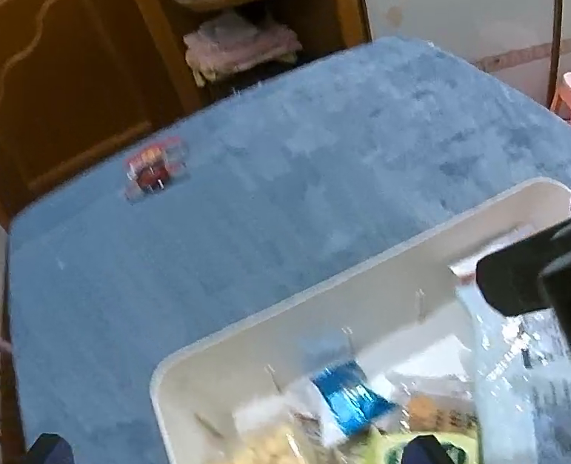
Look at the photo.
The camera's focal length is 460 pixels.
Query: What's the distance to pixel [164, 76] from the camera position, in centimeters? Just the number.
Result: 155.9
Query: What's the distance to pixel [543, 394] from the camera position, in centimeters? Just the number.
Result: 21.2
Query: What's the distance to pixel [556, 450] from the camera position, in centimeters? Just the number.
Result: 19.2
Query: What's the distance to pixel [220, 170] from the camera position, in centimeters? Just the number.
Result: 51.6
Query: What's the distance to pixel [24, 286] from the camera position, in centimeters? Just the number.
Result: 45.9
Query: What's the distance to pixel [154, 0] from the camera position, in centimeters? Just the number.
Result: 134.0
